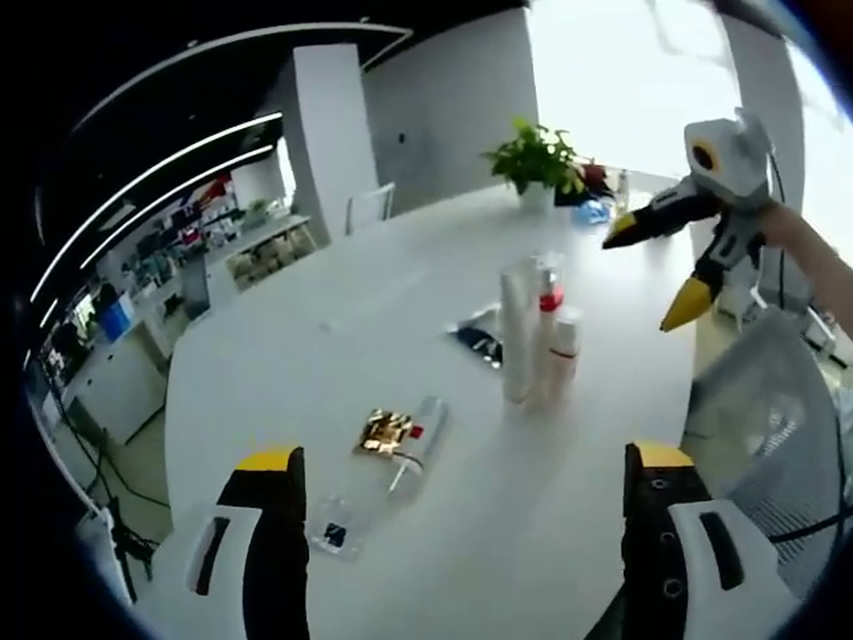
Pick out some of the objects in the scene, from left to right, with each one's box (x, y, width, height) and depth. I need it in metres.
green potted plant: [241, 199, 30, 32], 3.039 m
clear plastic packet: [307, 496, 65, 65], 0.216 m
white chair: [345, 183, 51, 53], 1.170 m
gold foil packet: [356, 409, 56, 48], 0.316 m
green potted plant: [484, 117, 100, 95], 0.848 m
white bottle: [533, 263, 31, 136], 0.263 m
white bottle: [548, 304, 34, 91], 0.260 m

